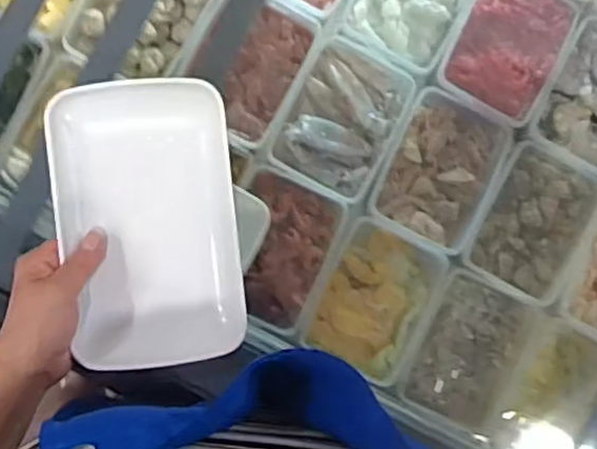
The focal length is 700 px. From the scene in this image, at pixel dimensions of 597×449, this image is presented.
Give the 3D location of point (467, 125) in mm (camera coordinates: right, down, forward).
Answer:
(212, -124, 878)

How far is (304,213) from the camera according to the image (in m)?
0.859

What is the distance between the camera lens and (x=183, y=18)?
0.838m

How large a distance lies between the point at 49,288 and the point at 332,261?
15.97 inches

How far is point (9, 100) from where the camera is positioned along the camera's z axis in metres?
0.825

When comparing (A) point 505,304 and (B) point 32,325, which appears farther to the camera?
(A) point 505,304

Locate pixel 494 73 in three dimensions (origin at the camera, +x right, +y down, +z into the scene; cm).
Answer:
(23.4, -18.0, 83.5)

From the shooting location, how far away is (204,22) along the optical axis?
2.646ft

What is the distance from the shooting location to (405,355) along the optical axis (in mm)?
850

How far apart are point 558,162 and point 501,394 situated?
0.984 feet

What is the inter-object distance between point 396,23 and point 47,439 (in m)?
0.680

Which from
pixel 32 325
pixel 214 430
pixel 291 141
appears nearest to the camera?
pixel 214 430

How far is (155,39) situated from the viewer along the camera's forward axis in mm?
832

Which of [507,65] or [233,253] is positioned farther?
[507,65]

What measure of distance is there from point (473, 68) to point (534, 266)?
0.850 ft

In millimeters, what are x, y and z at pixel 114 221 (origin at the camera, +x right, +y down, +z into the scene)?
(-142, -2, 535)

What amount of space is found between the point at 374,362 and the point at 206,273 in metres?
0.397

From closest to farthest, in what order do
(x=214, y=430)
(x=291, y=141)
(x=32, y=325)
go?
(x=214, y=430) → (x=32, y=325) → (x=291, y=141)

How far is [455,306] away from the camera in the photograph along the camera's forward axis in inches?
34.54

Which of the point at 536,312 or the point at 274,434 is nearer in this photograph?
the point at 274,434

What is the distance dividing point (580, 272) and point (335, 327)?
312 mm

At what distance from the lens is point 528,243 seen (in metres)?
0.889

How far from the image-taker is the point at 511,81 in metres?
0.837
